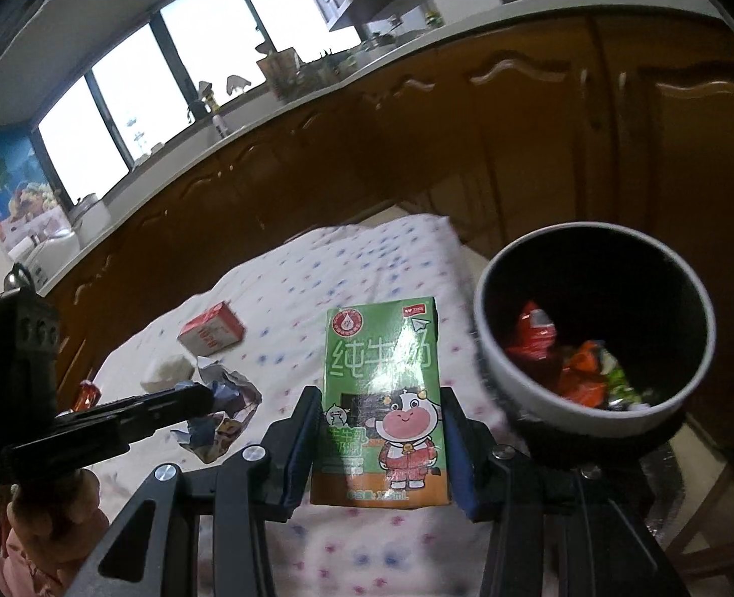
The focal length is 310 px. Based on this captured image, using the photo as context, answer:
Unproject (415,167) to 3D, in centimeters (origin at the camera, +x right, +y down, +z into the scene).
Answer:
(19.1, -53.2, 117.2)

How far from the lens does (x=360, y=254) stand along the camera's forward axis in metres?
0.408

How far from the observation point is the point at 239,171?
1384 mm

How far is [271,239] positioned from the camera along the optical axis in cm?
160.5

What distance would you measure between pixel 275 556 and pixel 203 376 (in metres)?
0.133

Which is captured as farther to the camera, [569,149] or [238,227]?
[238,227]

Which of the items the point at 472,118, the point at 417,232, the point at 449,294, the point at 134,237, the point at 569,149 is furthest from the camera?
the point at 134,237

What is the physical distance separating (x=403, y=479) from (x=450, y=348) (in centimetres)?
15.3

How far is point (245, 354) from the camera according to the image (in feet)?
1.137

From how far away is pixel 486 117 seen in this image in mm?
610

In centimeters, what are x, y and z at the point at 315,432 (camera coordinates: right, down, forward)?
(-1.8, 4.6, 10.0)

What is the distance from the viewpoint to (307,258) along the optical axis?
45.8 cm

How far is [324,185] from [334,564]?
162.8cm

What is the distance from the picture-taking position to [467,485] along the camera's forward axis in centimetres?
7.0

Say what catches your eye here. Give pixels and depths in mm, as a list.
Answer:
- cartoon cow (406,426): 99 mm

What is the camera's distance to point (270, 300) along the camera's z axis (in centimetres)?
41.8

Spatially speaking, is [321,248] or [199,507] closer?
[199,507]

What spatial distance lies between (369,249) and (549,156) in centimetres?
43.9
